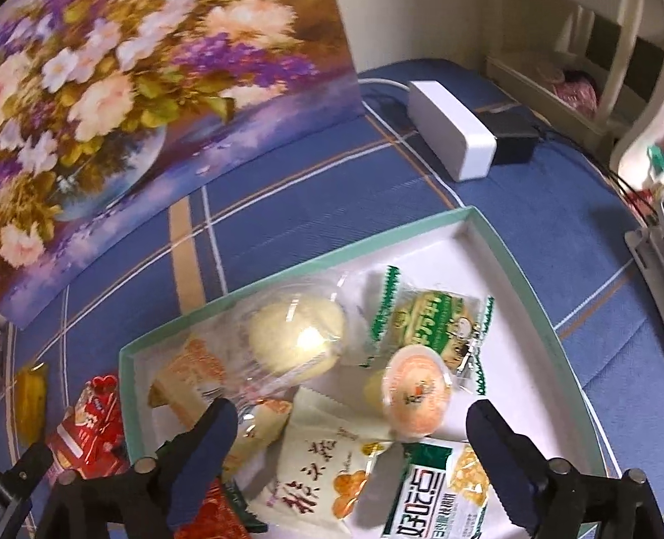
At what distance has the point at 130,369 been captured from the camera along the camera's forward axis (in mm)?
202

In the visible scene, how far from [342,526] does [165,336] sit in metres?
0.179

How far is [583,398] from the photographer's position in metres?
0.124

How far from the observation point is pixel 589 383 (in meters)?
0.149

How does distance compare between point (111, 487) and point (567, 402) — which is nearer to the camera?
point (111, 487)

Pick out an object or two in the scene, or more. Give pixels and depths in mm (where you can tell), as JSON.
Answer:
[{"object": "white rectangular power box", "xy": [454, 129], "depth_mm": 222}, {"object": "green-edged biscuit pack", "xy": [429, 321], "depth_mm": 172}, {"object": "cluttered shelf", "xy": [647, 60]}, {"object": "orange jelly cup", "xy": [414, 392], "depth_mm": 140}]

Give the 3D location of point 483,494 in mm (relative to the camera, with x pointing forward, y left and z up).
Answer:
(115, -79, -114)

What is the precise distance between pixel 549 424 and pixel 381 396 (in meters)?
0.122

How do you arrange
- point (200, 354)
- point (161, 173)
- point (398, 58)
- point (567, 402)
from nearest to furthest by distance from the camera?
point (567, 402) < point (200, 354) < point (161, 173) < point (398, 58)

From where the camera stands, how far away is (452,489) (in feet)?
0.389

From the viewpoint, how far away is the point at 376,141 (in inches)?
11.49

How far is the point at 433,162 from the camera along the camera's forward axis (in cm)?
26.6

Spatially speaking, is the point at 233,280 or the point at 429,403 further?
the point at 233,280

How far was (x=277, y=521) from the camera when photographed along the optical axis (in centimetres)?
13.8

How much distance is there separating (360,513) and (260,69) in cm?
36.6

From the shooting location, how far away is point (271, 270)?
0.240 meters

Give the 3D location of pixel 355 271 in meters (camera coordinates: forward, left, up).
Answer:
(0.219, -0.017, -0.001)

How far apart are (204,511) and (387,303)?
0.558ft
